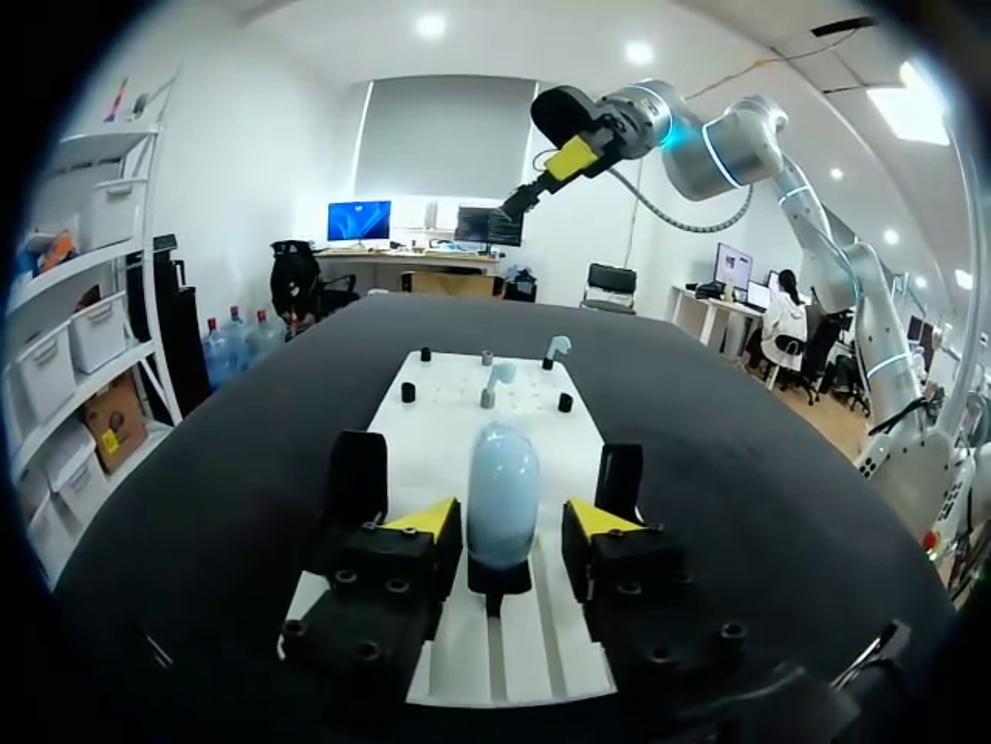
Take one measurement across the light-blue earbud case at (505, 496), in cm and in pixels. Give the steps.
Real span ≈ 2.1 cm
Endpoints: (469, 494), (540, 498)
Span in pixels = sqrt((540 - 469)^2 + (498 - 494)^2) = 71 px
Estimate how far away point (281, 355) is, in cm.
30.3
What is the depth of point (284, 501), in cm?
13.8
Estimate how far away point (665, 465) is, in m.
0.21
